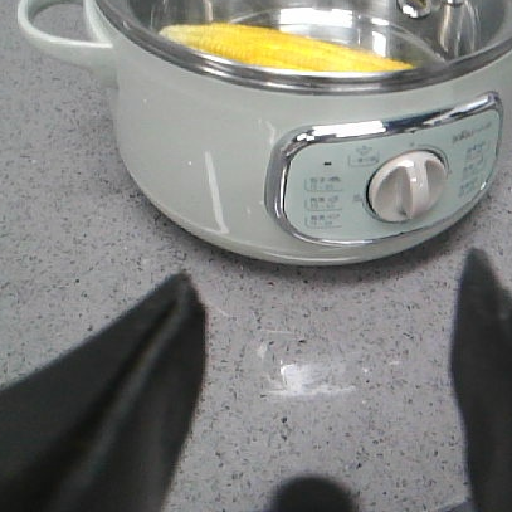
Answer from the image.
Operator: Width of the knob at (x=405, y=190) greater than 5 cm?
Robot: no
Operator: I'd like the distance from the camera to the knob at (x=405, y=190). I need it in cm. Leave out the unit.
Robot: 27.7
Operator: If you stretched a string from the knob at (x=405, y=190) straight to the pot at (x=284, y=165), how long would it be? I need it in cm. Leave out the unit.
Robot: 5.5
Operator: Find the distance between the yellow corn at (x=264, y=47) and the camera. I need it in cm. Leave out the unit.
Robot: 34.5
